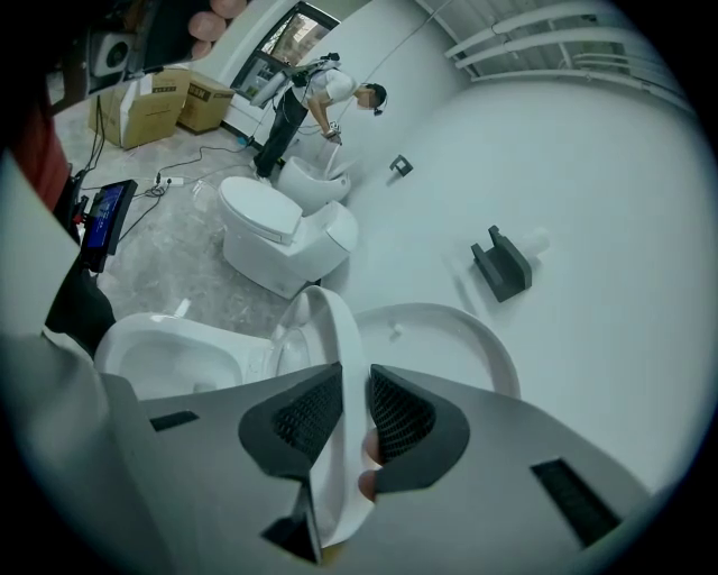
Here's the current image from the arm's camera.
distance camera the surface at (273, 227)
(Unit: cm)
Estimated at 67.8 cm.
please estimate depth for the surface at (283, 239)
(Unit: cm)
The surface at (283, 239) sits about 73.1 cm away.
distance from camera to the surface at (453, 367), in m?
Approximately 0.238 m.
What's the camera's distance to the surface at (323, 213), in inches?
Close to 34.5 in.
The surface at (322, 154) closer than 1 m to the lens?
No
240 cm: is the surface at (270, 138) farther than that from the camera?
No
